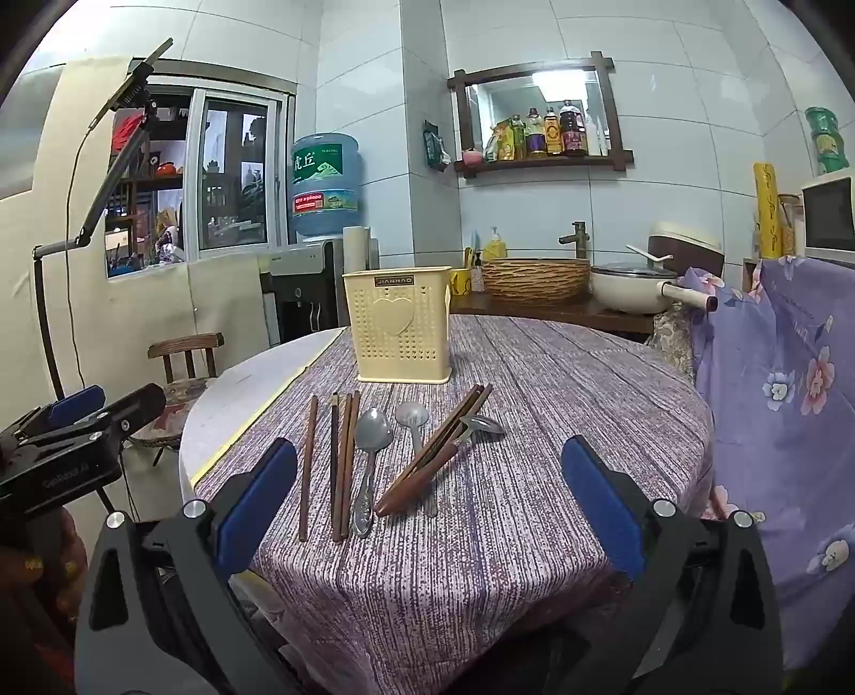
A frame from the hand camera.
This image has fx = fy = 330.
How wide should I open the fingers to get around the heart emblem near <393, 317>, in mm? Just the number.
53
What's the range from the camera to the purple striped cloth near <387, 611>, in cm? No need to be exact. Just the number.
15
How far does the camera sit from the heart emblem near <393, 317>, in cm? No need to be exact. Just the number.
43
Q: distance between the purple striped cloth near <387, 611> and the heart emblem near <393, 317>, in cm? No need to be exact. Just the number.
35
